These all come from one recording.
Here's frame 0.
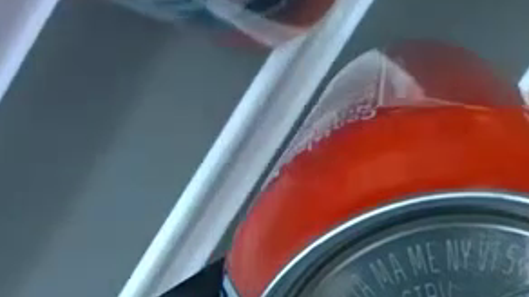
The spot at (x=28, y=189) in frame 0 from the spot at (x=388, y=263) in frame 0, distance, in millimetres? Somewhere around 170 millimetres.
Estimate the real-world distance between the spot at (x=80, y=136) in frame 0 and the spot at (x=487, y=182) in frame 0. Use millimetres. About 166 millimetres, straight-line.
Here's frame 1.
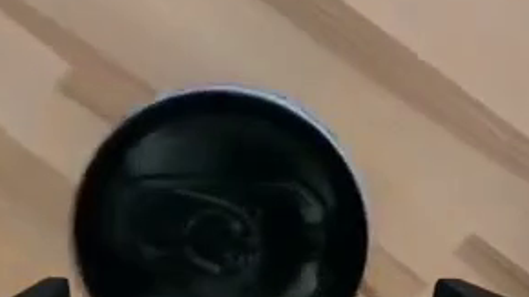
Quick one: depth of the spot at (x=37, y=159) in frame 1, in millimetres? 264 millimetres or so.
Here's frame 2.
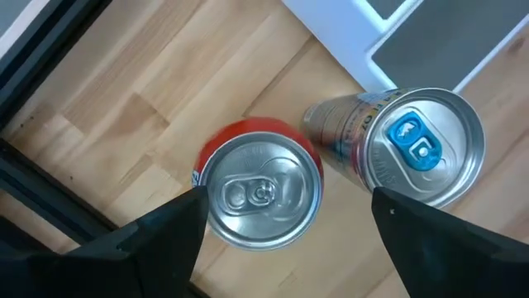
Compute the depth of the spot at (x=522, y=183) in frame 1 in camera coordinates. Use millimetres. It's roughly 256 millimetres from the lens.
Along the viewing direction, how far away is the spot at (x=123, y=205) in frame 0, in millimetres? It's about 209 millimetres away.
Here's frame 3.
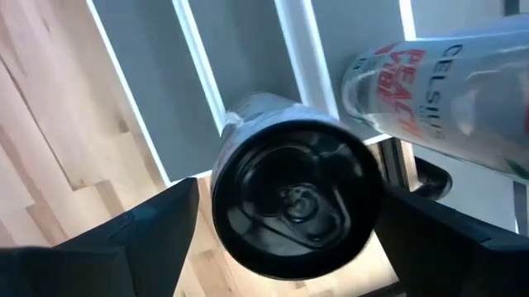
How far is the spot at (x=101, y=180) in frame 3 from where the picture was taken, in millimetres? It's 307 millimetres away.
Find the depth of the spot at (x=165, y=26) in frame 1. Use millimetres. Around 256 millimetres.
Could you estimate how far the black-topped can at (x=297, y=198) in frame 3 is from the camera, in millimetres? Maybe 91 millimetres.
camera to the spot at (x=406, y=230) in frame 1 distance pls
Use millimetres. Close to 260 millimetres.
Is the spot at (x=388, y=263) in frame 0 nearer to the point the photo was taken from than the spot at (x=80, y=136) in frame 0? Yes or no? Yes
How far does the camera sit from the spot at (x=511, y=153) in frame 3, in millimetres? Roughly 78 millimetres from the viewpoint.
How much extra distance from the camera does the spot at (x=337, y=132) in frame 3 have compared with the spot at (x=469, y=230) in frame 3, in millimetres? The spot at (x=337, y=132) in frame 3 is 22 millimetres farther back.
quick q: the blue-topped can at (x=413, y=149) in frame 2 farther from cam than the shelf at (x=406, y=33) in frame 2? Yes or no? No
